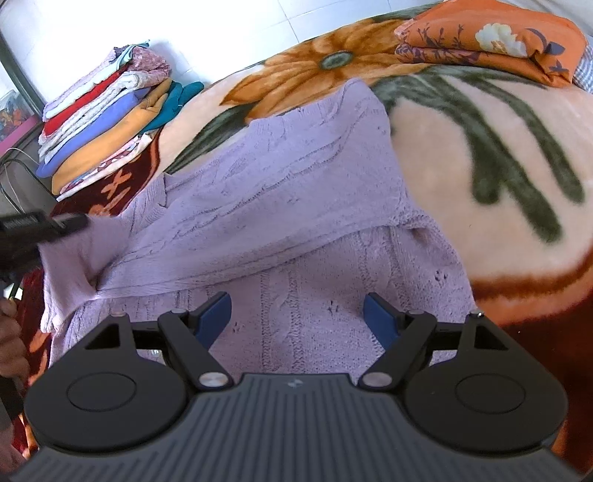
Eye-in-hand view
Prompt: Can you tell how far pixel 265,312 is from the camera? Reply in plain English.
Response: The distance between the lens and pixel 265,312 is 18.3 cm.

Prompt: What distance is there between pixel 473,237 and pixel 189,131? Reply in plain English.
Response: The real-world distance between pixel 473,237 and pixel 189,131 is approximately 58.2 cm.

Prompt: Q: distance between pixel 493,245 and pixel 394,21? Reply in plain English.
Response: Pixel 493,245 and pixel 394,21 are 64.2 cm apart.

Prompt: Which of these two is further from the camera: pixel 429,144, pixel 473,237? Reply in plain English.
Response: Of pixel 429,144 and pixel 473,237, the one with the larger depth is pixel 429,144.

